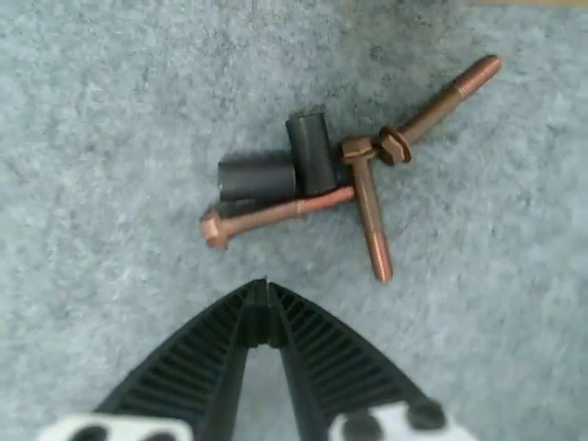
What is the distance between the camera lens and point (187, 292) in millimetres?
204

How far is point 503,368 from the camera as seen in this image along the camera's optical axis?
9.65 inches

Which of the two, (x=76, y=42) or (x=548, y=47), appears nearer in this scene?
(x=76, y=42)

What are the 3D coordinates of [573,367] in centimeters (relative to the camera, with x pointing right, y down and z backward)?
(17.3, 9.0, -25.4)

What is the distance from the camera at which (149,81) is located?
7.28 inches

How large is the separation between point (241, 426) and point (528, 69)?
24.1 centimetres

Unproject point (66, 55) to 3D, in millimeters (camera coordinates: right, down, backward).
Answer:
(-96, -70, -177)

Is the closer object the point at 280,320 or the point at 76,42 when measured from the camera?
the point at 280,320

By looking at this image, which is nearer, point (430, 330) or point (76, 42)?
point (76, 42)

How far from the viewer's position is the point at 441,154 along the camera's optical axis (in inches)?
8.46

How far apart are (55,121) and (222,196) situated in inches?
3.10

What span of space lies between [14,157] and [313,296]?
15.2 centimetres

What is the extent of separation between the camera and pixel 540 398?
0.25 m

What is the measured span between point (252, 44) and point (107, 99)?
69 millimetres

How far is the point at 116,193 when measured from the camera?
0.625 feet

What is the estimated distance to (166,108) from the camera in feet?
0.62

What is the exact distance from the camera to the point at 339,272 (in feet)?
0.71

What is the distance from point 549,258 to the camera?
23.7cm

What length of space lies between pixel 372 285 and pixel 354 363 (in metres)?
0.14

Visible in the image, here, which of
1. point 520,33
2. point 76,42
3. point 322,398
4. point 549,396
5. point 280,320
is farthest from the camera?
point 549,396

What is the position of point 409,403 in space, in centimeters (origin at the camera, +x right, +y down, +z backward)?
(2.2, 3.4, -7.8)

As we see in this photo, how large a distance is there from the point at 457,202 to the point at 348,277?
7.0 cm

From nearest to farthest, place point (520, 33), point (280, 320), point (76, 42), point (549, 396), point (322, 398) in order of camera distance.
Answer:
point (322, 398) < point (280, 320) < point (76, 42) < point (520, 33) < point (549, 396)
